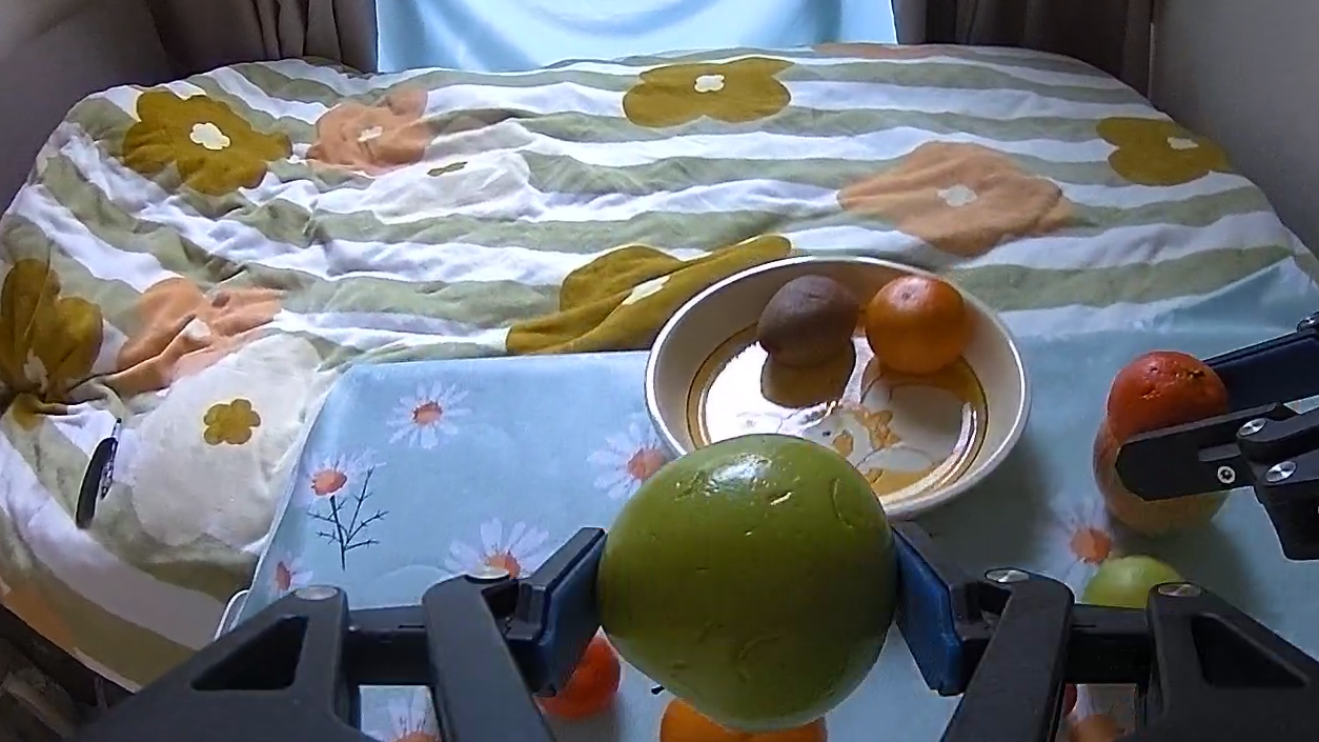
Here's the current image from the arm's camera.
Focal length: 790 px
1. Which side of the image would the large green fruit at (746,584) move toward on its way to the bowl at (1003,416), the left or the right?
right
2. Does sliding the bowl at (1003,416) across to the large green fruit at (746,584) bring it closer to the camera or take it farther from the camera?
closer
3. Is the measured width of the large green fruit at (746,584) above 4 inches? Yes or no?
no
